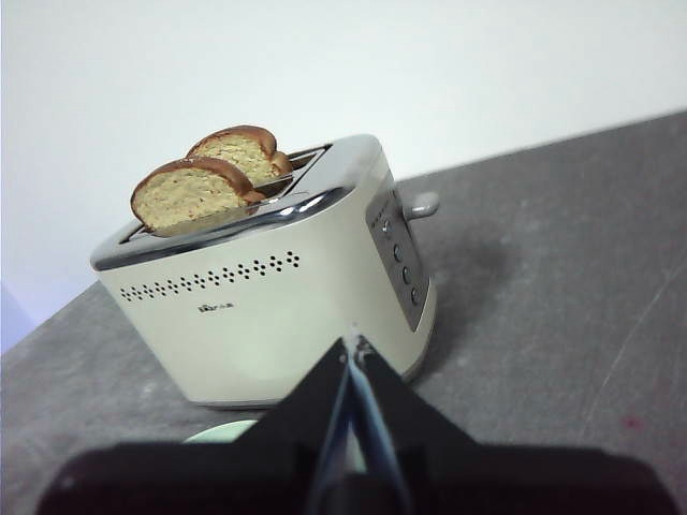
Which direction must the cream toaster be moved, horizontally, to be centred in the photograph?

right

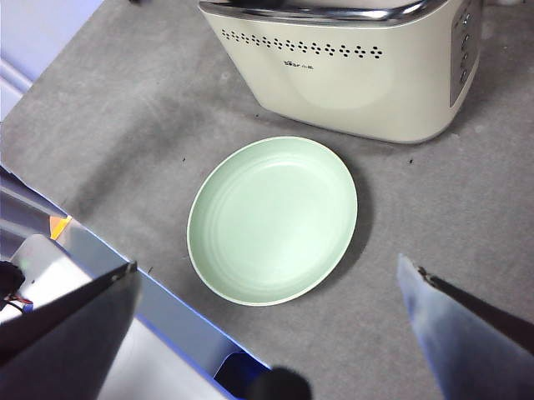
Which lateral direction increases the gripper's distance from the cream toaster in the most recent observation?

left

